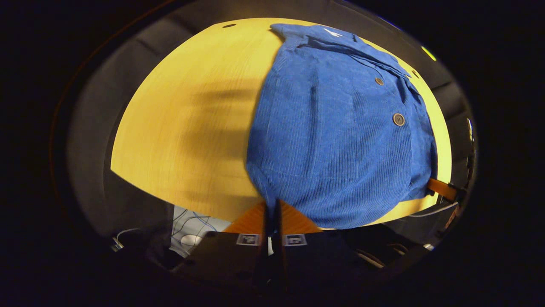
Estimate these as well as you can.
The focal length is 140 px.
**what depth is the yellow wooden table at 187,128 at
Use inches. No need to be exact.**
It's roughly 7 in from the lens.

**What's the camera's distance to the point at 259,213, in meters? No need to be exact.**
It's roughly 0.11 m from the lens.

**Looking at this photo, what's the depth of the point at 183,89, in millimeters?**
Close to 182 mm.

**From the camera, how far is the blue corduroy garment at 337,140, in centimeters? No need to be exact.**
Looks like 15 cm.

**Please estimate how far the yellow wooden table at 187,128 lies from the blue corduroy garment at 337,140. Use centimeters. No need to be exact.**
approx 20 cm

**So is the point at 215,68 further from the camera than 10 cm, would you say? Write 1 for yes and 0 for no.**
1

